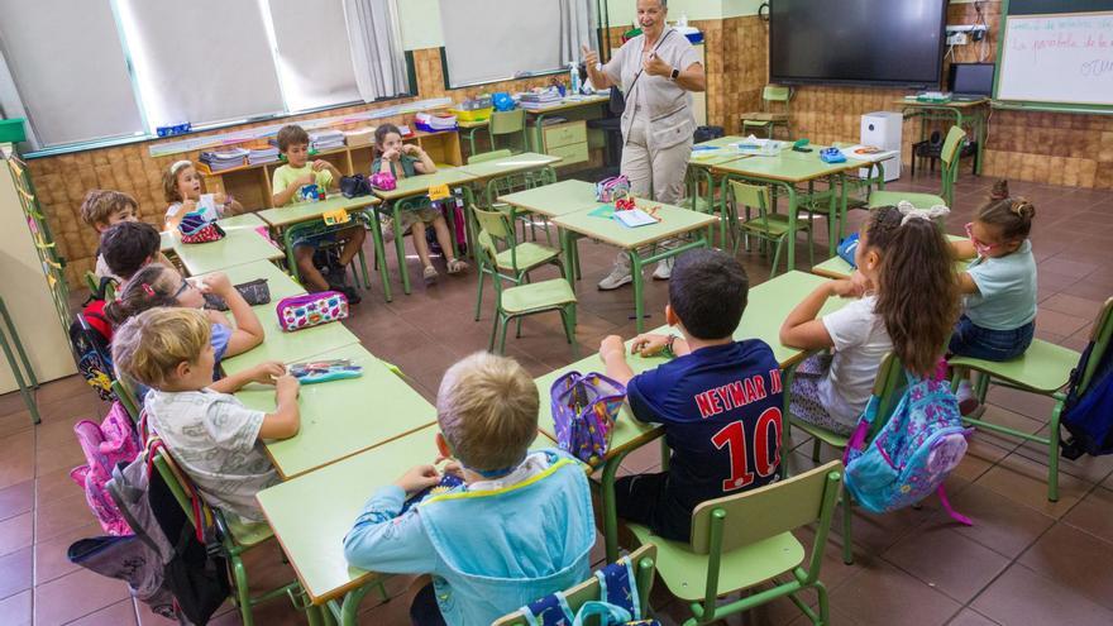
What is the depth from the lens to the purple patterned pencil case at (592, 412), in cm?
193.8
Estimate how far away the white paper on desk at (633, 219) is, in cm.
391.9
